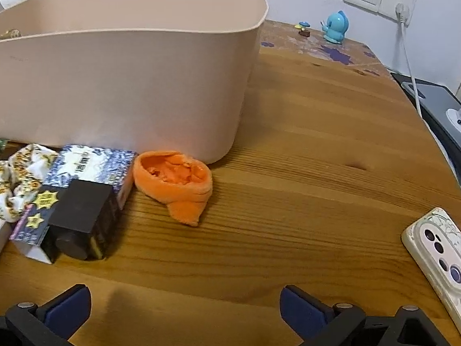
<question>For reaching the blue figurine, does the floppy orange cloth @ x=174, y=179 go up or down in the picture?</question>
<answer>Up</answer>
<question>For the floppy orange cloth @ x=174, y=179 to reach the location of the phone @ x=445, y=256, what distances along the camera's left/right, up/down and forward/back are needed?</question>
<answer>Right: 8.7 inches; down: 2.3 inches; back: 1.2 inches</answer>
<question>Is the floppy orange cloth @ x=174, y=179 too wide for fingers limited to a 5 inches opening?</question>
<answer>No</answer>
<question>Going by the image alone, is the blue figurine on the right or the left of the floppy orange cloth @ x=174, y=179?</question>
<answer>Right</answer>
<question>Horizontally in the photo, is the path from the floppy orange cloth @ x=174, y=179 to the black box @ x=84, y=219 to the right or to the left?</question>
<answer>Left</answer>
<question>Seen from the camera, does the blue figurine appear closer or farther than the black box @ x=84, y=219?</question>
<answer>Farther</answer>
<question>For the blue figurine to reach the black box @ x=84, y=219, which vertical direction in the image does it need to move?</question>
<answer>Down</answer>
